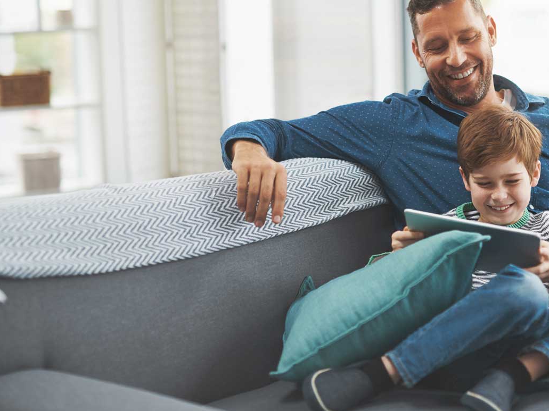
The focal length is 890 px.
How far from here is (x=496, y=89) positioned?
2.27 m

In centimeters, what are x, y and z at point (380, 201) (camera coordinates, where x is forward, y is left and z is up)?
(204, -25, 1)

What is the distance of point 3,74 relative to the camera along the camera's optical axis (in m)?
4.60

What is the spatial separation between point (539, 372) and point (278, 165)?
0.66m

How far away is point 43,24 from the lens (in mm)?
4839

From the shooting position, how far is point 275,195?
5.83ft

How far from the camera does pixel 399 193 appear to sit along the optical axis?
79.1 inches

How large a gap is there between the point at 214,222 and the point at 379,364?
44cm

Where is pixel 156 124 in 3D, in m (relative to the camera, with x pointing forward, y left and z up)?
(5.17, 0.68, 0.47)

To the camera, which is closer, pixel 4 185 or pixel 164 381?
pixel 164 381

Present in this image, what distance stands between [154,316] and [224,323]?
0.15 meters

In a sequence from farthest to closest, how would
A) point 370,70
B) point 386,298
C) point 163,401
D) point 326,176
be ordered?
point 370,70, point 326,176, point 386,298, point 163,401

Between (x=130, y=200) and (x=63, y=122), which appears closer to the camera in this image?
(x=130, y=200)

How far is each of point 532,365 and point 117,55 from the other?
3.90 meters

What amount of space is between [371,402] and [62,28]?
146 inches

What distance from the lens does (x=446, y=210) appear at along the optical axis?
1.98m

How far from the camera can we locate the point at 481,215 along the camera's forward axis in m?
1.80

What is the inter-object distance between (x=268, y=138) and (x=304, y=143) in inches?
5.7

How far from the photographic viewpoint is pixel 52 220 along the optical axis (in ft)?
5.24

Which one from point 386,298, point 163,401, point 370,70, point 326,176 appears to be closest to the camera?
point 163,401

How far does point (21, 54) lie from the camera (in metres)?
4.90

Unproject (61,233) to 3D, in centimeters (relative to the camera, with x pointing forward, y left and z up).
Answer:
(158, 37, -5)

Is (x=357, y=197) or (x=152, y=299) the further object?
(x=357, y=197)
